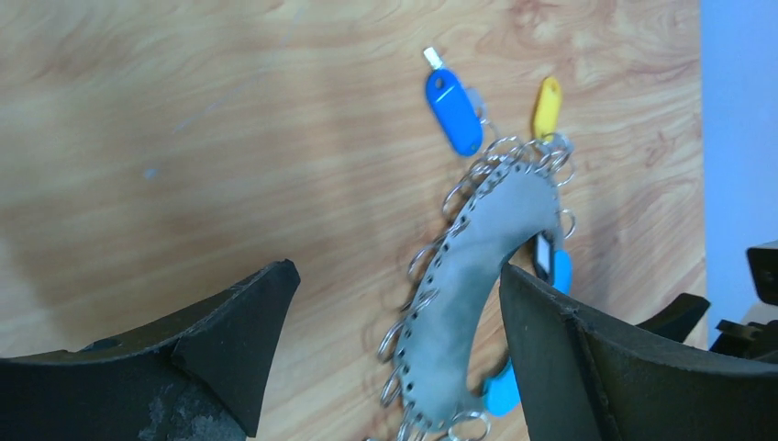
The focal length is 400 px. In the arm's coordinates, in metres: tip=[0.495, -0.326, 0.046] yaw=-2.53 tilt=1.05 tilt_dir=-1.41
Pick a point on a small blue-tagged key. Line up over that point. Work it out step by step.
Small blue-tagged key: at (452, 107)
Spot straight below the gripper: (346, 263)
Error right in the image ≈ 0.057 m
Error up in the image ≈ 0.078 m
Image right, in the arm's axes = (cos(yaw), sin(yaw)) = (cos(-2.53), sin(-2.53)) = (-0.819, -0.574)
Image up, in the arm's axes = (-sin(yaw), cos(yaw)) = (0.574, -0.819)
Move = error right · image right + error up · image up = 0.057 · (-0.819, -0.574) + 0.078 · (0.574, -0.819) = (-0.002, -0.097) m
New position = tip + move = (0.495, -0.326) + (-0.002, -0.097) = (0.493, -0.423) m
Length of the move = √((-0.002)² + (-0.097)²) = 0.097 m
Already lined up (within 0.02 m)? 0.097 ≥ 0.02, so no
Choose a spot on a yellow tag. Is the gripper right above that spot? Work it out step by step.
Yellow tag: at (550, 96)
Spot straight below the gripper: (346, 263)
Error right in the image ≈ 0.150 m
Error up in the image ≈ 0.105 m
Image right, in the arm's axes = (cos(yaw), sin(yaw)) = (cos(-2.53), sin(-2.53)) = (-0.819, -0.574)
Image up, in the arm's axes = (-sin(yaw), cos(yaw)) = (0.574, -0.819)
Move = error right · image right + error up · image up = 0.150 · (-0.819, -0.574) + 0.105 · (0.574, -0.819) = (-0.063, -0.172) m
New position = tip + move = (0.495, -0.326) + (-0.063, -0.172) = (0.432, -0.498) m
Length of the move = √((-0.063)² + (-0.172)²) = 0.183 m
Lined up (within 0.02 m)? 0.183 ≥ 0.02, so no
